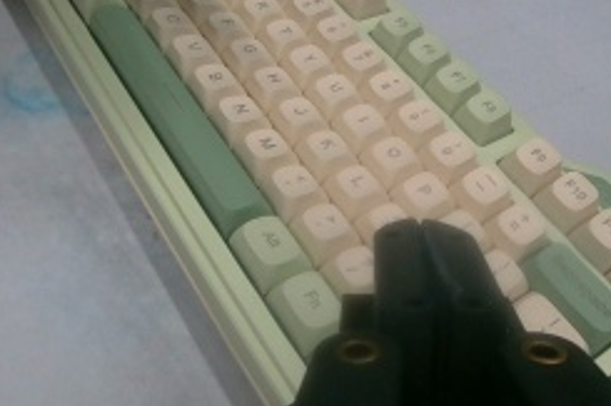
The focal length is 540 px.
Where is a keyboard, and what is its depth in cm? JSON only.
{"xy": [305, 125], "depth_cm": 19.5}
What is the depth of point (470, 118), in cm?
21.0
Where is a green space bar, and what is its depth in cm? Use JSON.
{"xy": [228, 195], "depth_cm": 17.2}
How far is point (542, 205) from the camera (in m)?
0.195
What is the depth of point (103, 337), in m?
0.166
